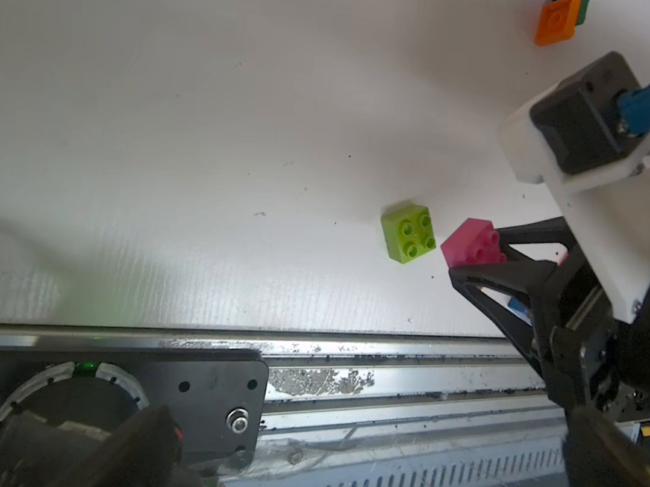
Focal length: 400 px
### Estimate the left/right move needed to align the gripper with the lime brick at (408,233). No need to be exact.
0.03 m to the right

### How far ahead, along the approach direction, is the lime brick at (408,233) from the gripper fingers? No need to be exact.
0.19 m

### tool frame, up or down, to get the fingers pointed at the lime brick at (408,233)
down

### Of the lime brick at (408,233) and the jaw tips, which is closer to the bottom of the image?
the jaw tips

